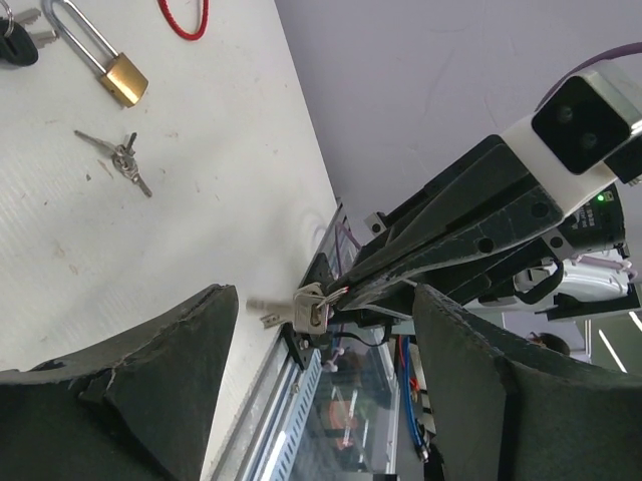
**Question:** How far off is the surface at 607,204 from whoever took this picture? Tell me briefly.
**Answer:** Its depth is about 9.9in.

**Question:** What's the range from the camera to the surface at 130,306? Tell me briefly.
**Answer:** Roughly 10.3in from the viewpoint.

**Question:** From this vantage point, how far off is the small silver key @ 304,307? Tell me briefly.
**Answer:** Its depth is about 7.1in.

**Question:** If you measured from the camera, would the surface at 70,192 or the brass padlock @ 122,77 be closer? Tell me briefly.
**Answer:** Pretty sure it's the surface at 70,192.

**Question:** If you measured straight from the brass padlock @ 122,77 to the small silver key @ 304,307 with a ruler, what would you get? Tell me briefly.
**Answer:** Straight line: 8.5in.

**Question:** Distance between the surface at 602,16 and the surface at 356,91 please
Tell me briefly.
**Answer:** It comes to 14.9in.

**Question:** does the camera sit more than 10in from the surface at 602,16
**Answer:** Yes.

